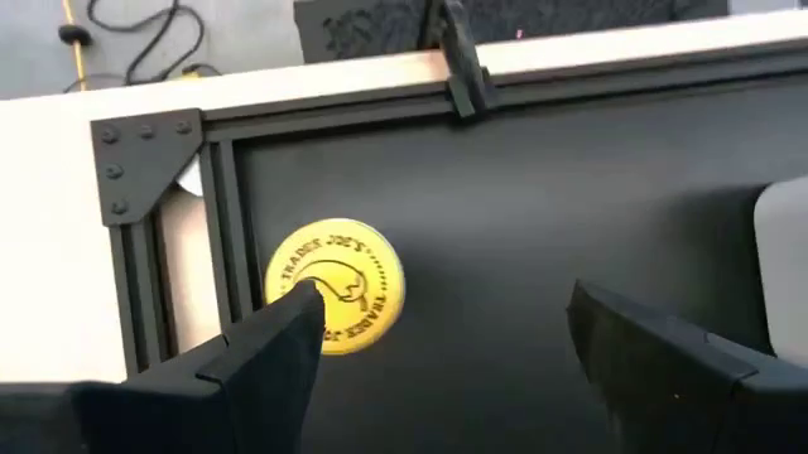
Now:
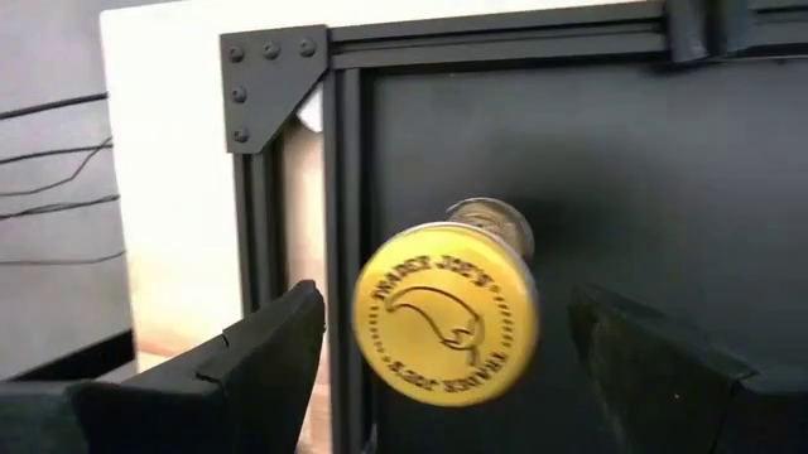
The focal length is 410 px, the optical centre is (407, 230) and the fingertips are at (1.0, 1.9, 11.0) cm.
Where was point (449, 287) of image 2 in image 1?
[337, 256]
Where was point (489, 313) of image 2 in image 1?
[368, 268]
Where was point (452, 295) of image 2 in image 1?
[340, 261]
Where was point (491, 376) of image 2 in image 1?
[378, 315]
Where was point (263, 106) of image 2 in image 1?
[140, 179]
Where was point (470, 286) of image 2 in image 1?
[351, 253]
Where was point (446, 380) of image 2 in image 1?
[347, 328]
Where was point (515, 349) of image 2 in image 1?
[390, 291]
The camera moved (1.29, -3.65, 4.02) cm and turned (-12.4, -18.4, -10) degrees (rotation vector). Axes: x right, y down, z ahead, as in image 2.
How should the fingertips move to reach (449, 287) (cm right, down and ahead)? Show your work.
Same point in image 1: (337, 256)
Lens distortion: small
Corrected for the turn = (337, 256) rotated by (12.4, 18.4, 10) degrees = (474, 165)
Parallax in y = 165 − 287 = -122 px
Pixels from centre = 165 − 230 = -65 px
Depth = (focal length × move down − pixels from centre × move ahead) ÷ parallax = (410 × (-3.65) − (-65) × 4.02) ÷ (-122) = (-1496.5 − (-261.3)) ÷ (-122) = -1235.2 ÷ (-122) = 10.1 cm
Right of the camera = (x − centre x) × depth ÷ focal length = (449 − 407) × 10.1 ÷ 410 = 1.0 cm
Down from the camera = (y − centre y) × depth ÷ focal length = (287 − 230) × 10.1 ÷ 410 = 1.4 cm
Offset = (right, down, depth) − fingertips = (1.0, 1.4, 10.1) − (1.0, 1.9, 11.0) = (0.0, -0.5, -0.9) cm
If I closed now, would that point be between the fingertips? yes
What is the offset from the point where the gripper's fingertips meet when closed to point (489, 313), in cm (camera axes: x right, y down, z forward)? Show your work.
Same point in image 1: (368, 268)
Lens distortion: small
Corrected for the turn = (368, 268) rotated by (12.4, 18.4, 10) degrees = (503, 183)
Parallax in y = 183 − 313 = -130 px
Pixels from centre = 183 − 230 = -47 px
Depth = (focal length × move down − pixels from centre × move ahead) ÷ parallax = (410 × (-3.65) − (-47) × 4.02) ÷ (-130) = (-1496.5 − (-188.94)) ÷ (-130) = -1307.56 ÷ (-130) = 10.1 cm
Right of the camera = (x − centre x) × depth ÷ focal length = (489 − 407) × 10.1 ÷ 410 = 2.0 cm
Down from the camera = (y − centre y) × depth ÷ focal length = (313 − 230) × 10.1 ÷ 410 = 2.0 cm
Offset = (right, down, depth) − fingertips = (2.0, 2.0, 10.1) − (1.0, 1.9, 11.0) = (1.0, 0.1, -0.9) cm
If I closed now, would that point be between the fingertips? yes
